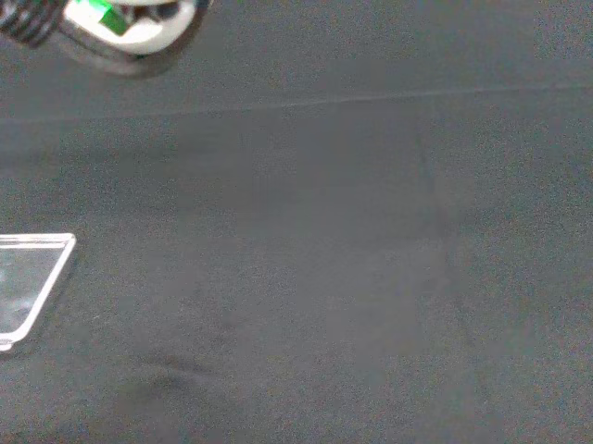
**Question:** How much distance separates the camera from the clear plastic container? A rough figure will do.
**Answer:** 403 mm

